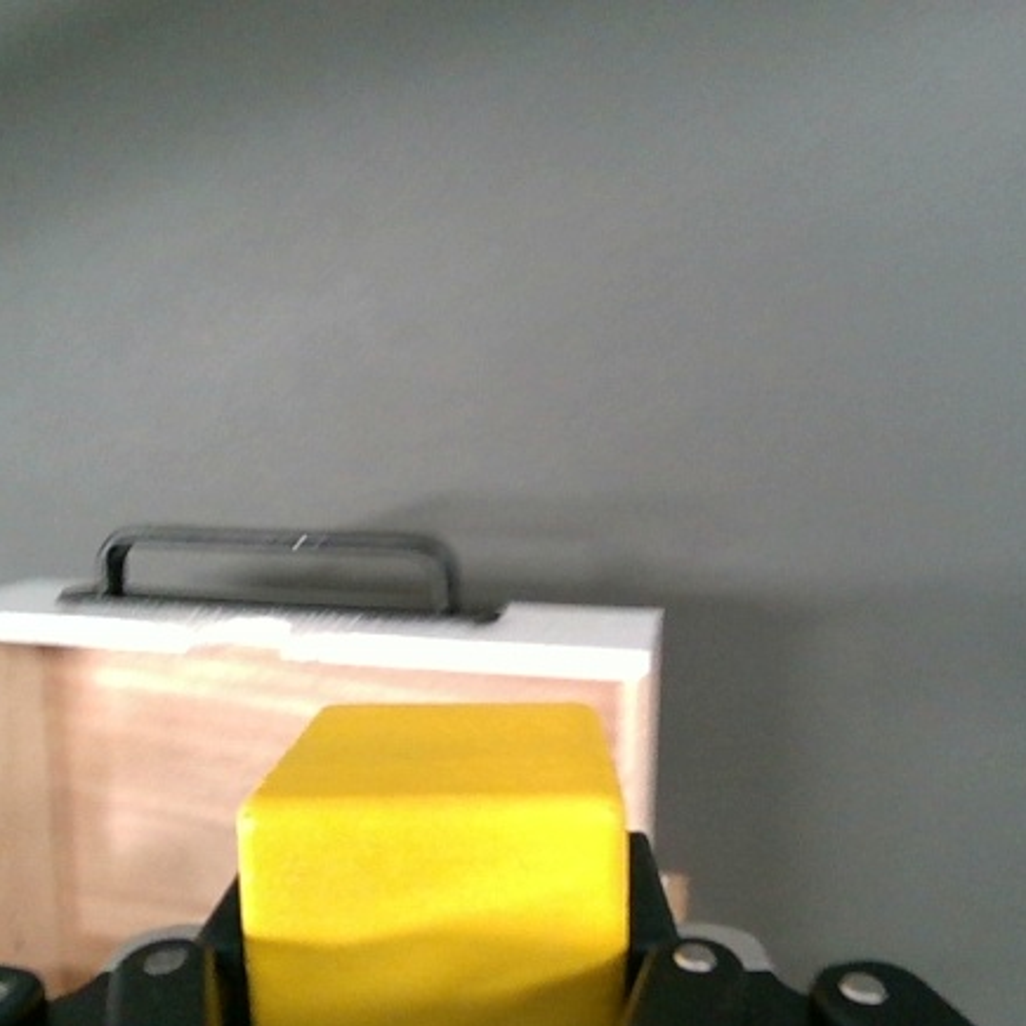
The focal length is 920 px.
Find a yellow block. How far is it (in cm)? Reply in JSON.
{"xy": [432, 850], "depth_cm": 11.4}
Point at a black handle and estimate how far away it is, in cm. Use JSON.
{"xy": [390, 548], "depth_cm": 51.0}
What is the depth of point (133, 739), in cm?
45.1
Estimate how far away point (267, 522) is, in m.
0.53
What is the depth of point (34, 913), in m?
0.46
